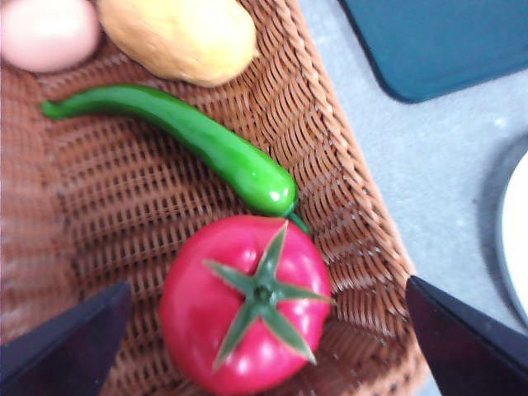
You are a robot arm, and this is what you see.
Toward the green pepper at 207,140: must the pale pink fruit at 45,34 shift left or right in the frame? right
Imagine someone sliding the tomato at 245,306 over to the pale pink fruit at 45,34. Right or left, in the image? left
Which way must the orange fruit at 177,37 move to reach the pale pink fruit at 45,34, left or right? left
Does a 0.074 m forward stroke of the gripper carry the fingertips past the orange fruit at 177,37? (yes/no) no
